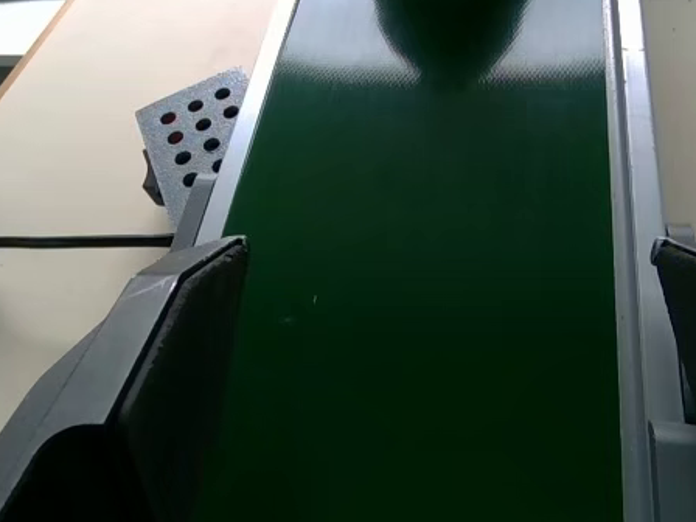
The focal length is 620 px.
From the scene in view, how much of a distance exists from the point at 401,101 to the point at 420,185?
0.025 metres

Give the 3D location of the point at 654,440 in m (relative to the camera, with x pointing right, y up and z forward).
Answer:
(0.047, -0.027, 0.090)

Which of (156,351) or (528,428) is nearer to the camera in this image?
(156,351)

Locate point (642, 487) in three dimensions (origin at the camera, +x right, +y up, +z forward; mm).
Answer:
(45, -35, 91)

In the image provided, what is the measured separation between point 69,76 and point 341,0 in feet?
0.483

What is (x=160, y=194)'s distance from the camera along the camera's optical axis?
19.1 centimetres

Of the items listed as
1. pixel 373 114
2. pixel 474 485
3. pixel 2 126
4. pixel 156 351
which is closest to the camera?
pixel 156 351

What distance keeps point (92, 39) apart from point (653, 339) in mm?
262

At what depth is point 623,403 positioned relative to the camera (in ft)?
0.323

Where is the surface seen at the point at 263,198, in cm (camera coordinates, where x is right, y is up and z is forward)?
(-1.9, 1.4, 13.8)

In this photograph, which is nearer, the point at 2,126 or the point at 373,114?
the point at 373,114

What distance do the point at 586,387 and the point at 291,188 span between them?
0.245 feet

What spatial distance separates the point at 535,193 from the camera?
12.4cm

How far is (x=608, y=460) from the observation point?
95mm

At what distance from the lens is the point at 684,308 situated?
9.0 cm

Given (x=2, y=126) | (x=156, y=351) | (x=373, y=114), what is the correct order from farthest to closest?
(x=2, y=126), (x=373, y=114), (x=156, y=351)

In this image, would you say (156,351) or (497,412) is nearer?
(156,351)

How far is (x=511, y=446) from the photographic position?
0.334ft

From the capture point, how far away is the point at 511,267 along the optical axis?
11.8 centimetres

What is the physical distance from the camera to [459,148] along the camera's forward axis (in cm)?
13.5

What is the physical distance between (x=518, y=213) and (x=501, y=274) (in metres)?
0.014

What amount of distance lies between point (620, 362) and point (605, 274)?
0.69 inches

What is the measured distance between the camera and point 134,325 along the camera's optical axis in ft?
0.235
